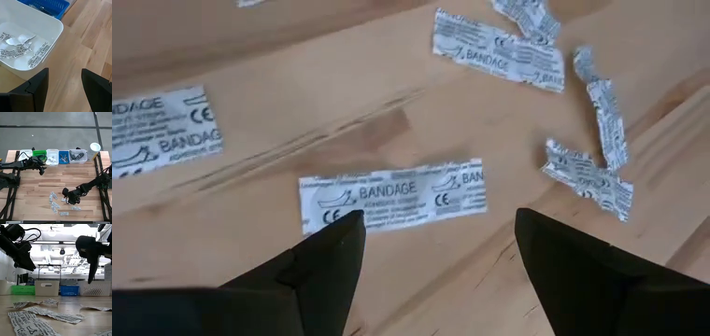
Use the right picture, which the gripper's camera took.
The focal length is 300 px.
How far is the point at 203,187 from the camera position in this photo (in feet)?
0.368

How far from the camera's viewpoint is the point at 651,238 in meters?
0.209

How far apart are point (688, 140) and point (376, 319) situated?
0.274 metres

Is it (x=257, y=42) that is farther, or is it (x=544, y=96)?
(x=544, y=96)

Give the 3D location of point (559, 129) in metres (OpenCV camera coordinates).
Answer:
(0.087, -0.024, 0.186)

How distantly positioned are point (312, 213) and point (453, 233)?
0.222 ft

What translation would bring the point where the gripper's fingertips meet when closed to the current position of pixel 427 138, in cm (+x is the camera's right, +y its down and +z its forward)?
(-0.6, -3.4, 4.2)

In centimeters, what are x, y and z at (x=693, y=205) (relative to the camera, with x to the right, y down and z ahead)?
(21.5, 2.9, 23.3)

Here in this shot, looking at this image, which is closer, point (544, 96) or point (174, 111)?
point (174, 111)

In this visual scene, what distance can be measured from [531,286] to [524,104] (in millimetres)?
103

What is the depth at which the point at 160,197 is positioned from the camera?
0.107 metres

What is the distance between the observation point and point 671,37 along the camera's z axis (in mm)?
246

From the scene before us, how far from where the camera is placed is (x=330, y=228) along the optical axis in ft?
0.285

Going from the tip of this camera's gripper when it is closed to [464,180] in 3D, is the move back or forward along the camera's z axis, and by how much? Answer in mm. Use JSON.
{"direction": "forward", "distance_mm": 45}

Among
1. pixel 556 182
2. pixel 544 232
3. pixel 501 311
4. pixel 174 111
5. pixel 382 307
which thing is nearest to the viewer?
pixel 544 232

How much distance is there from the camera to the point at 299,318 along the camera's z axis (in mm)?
58

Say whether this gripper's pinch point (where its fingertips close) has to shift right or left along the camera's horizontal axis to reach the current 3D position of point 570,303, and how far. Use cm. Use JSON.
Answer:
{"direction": "right", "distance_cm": 2.8}

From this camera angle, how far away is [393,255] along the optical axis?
0.451 feet

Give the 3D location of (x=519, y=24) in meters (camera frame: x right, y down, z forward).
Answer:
(0.061, -0.086, 0.181)

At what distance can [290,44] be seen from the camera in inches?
5.12

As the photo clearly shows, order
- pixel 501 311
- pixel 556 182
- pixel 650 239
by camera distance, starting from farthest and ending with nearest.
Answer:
pixel 650 239 → pixel 556 182 → pixel 501 311

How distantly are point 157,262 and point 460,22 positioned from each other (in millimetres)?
172

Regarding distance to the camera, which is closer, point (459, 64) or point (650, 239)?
point (459, 64)

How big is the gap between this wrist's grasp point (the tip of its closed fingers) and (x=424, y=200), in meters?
0.038

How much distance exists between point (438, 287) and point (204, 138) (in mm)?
118

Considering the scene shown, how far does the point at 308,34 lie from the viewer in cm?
13.3

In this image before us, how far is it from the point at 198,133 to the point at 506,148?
144 millimetres
